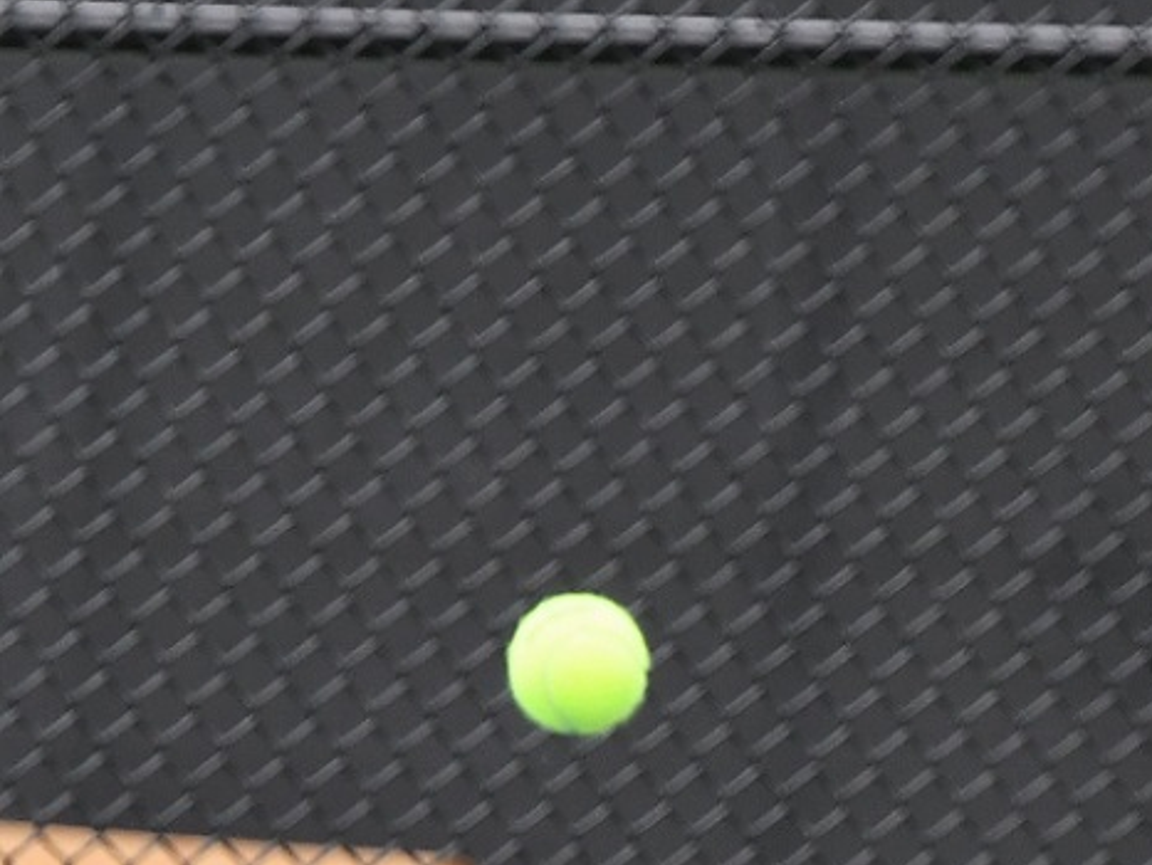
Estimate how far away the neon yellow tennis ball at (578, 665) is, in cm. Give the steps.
Edges: (505, 664), (652, 664)
Real size ≈ 6.9 cm
Size in pixels = 652 - 505 = 147 px
Focal length ≈ 22750 px
Depth = focal length × real size / size in pixels = 22750 × 6.9 / 147 = 1067.9 cm
